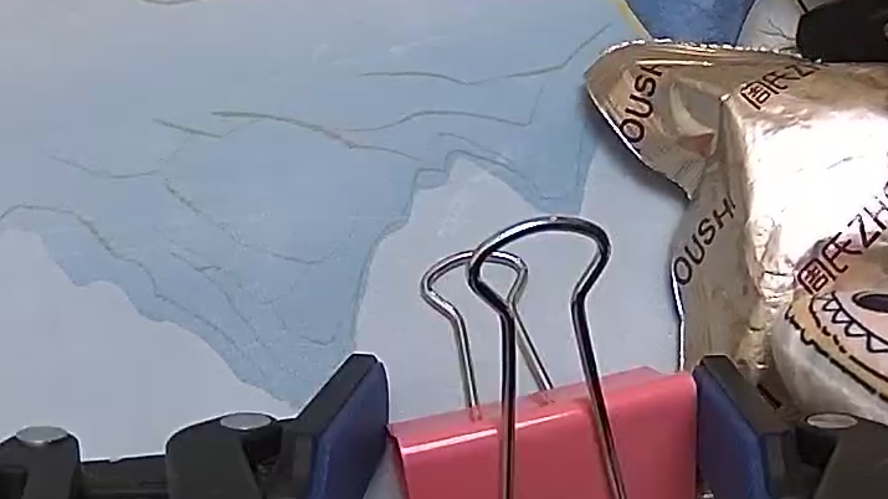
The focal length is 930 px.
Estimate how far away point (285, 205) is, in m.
0.192
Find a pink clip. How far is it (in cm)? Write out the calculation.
Position in the image: (579, 468)
Edge pixels: (393, 435), (656, 372)
Size in pixels = sqrt((656 - 393)^2 + (435 - 372)^2) = 270 px
Actual size ≈ 4.3 cm
Depth = focal length * actual size / size in pixels = 930 * 4.3 / 270 = 14.8 cm
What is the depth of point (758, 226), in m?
0.169
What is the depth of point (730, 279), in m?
0.169
